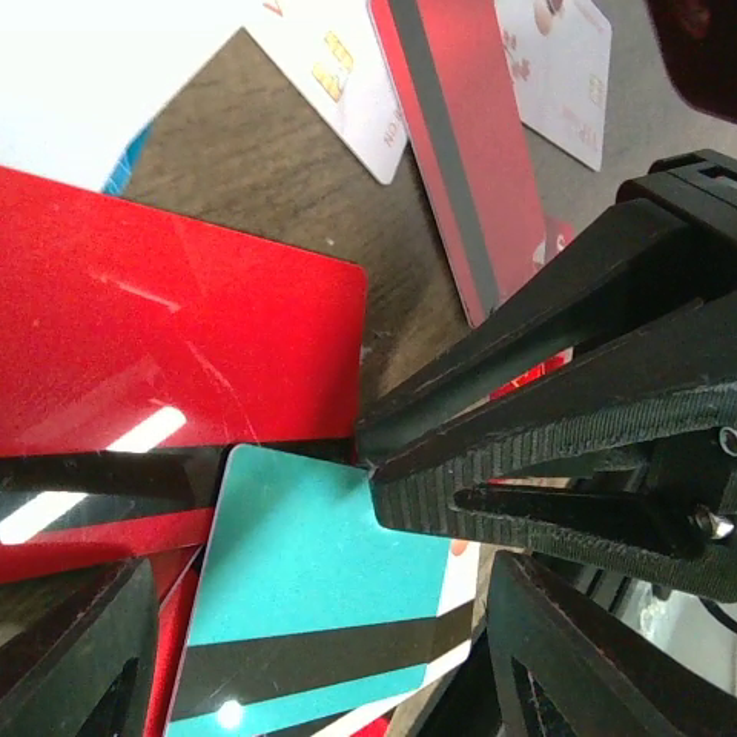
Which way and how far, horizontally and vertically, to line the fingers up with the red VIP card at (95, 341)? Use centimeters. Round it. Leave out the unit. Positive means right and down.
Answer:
(-3, -4)
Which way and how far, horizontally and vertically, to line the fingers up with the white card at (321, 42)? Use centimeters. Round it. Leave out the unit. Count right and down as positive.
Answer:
(0, -8)
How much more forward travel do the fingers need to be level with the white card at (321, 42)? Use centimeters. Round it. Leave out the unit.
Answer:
6
